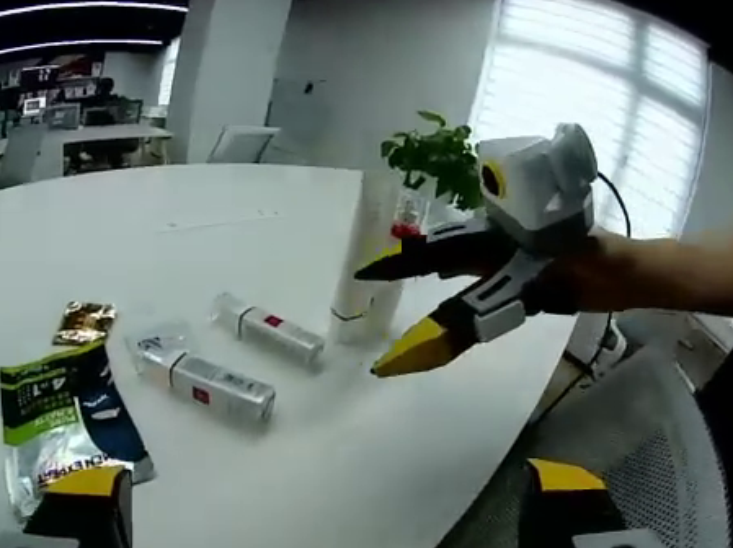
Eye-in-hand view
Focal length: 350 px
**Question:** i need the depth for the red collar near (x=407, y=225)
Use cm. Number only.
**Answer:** 36.4

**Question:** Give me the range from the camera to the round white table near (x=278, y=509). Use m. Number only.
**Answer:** 0.184

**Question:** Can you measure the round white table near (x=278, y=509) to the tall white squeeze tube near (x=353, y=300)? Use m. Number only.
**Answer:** 0.215

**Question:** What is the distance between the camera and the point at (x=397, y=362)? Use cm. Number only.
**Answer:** 19.0

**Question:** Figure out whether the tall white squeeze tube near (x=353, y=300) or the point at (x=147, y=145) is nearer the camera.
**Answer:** tall white squeeze tube near (x=353, y=300)

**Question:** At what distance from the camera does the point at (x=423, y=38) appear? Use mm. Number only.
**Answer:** 2490

